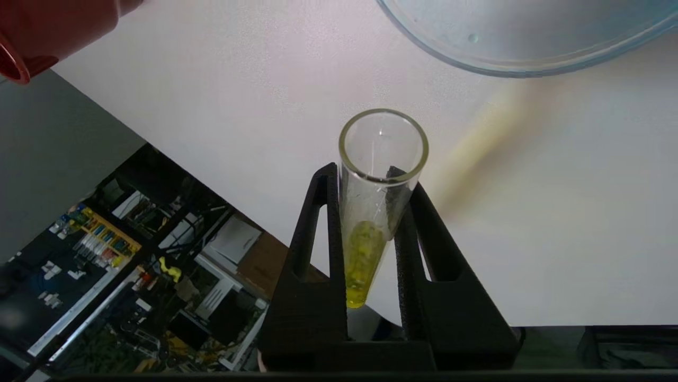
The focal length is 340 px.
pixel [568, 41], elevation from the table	33 mm
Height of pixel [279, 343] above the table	133 mm
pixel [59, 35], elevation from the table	65 mm
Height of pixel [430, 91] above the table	0 mm
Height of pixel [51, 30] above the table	67 mm
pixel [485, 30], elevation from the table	25 mm
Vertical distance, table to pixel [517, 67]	39 mm
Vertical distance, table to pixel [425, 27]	36 mm
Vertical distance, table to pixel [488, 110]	0 mm
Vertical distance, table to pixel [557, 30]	28 mm
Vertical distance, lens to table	138 mm
